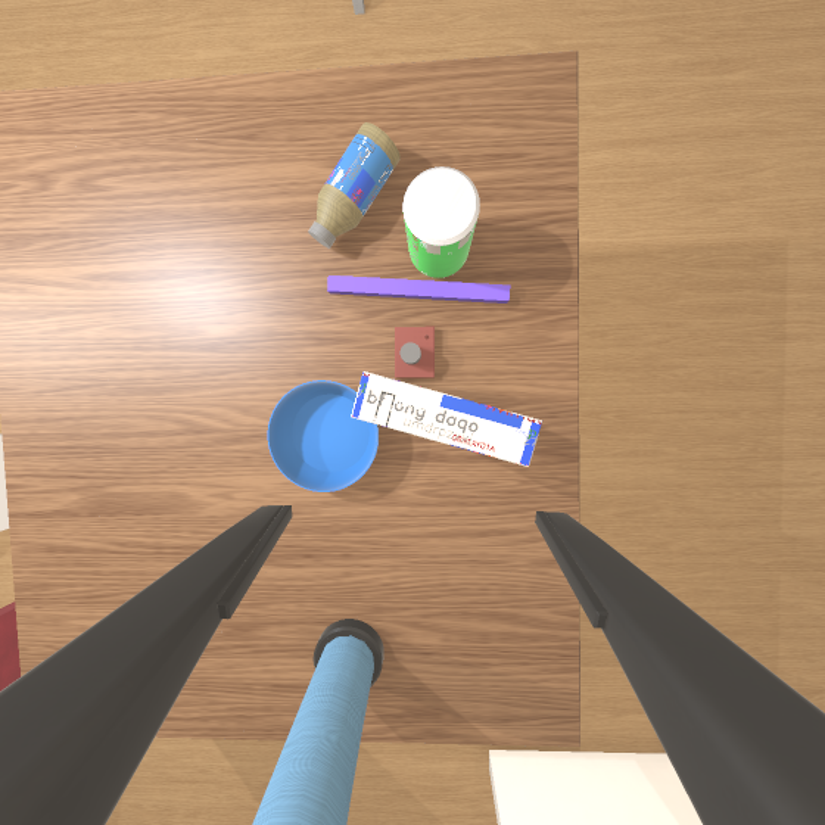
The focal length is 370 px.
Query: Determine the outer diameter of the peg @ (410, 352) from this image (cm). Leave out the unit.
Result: 2.4
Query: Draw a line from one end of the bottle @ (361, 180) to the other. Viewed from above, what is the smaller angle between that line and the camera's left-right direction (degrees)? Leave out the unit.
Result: 56
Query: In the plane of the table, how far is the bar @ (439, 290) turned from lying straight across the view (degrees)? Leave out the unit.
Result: 4
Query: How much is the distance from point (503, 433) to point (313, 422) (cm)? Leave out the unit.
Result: 27.7
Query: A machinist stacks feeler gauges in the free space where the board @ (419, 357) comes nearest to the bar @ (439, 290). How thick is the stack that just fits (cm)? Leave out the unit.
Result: 3.5
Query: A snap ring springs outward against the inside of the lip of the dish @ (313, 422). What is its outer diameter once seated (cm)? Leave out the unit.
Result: 13.0
